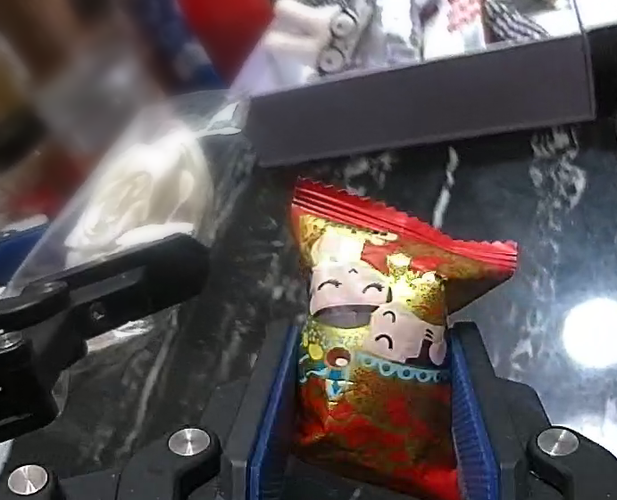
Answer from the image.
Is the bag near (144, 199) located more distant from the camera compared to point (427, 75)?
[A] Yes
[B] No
[B]
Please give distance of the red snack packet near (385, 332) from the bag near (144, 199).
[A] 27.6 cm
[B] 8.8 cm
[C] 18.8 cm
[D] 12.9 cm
[B]
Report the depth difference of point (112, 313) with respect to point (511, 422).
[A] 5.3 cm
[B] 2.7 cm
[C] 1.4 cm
[A]
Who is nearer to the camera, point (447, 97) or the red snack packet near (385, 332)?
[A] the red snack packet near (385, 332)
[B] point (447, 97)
[A]
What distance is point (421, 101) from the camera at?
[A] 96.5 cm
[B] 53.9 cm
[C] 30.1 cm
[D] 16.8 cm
[C]
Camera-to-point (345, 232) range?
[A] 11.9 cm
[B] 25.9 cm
[A]
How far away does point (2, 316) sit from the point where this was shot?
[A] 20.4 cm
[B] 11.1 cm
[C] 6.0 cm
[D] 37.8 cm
[B]
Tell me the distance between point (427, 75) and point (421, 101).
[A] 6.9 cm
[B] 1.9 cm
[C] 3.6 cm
[B]
